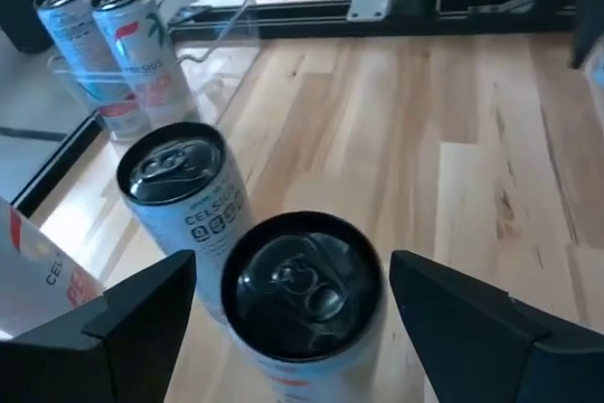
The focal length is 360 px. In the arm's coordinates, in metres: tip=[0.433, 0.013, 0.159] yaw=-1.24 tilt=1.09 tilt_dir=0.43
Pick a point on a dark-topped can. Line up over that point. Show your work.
Dark-topped can: pixel (303, 279)
Spot straight below the gripper: (303, 285)
Offset right in the image ≈ 0.000 m
Offset up in the image ≈ 0.002 m
Image right, in the arm's axes = (cos(yaw), sin(yaw)) = (cos(-1.24), sin(-1.24)) = (0.325, -0.946)
Image up, in the arm's axes = (-sin(yaw), cos(yaw)) = (0.946, 0.325)
Move = offset right × image right + offset up × image up = 0.000 × (0.325, -0.946) + 0.002 × (0.946, 0.325) = (0.002, 0.001) m
Target = tip + move = (0.433, 0.013) + (0.002, 0.001) = (0.435, 0.014) m
Length of the move = √(0.002² + 0.001²) = 0.002 m
Already lined up (within 0.02 m)? 0.002 < 0.02, so yes
